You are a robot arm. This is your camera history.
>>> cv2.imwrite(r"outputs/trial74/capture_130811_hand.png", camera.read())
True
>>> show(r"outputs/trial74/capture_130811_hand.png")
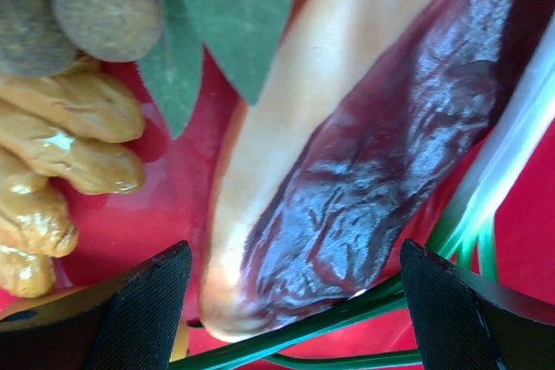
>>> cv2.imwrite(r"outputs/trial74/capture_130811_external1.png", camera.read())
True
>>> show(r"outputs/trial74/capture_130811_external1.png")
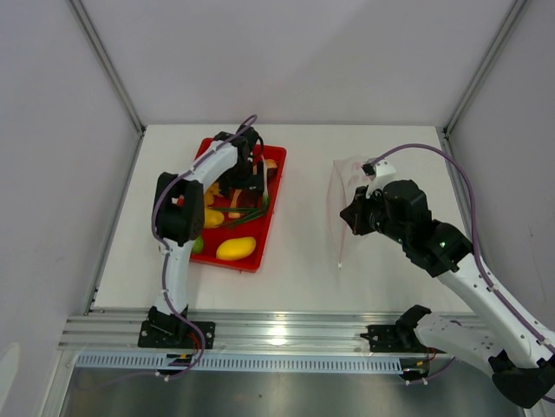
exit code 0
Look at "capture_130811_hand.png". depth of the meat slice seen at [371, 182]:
5 in.
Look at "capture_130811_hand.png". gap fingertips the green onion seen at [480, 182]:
3 in.
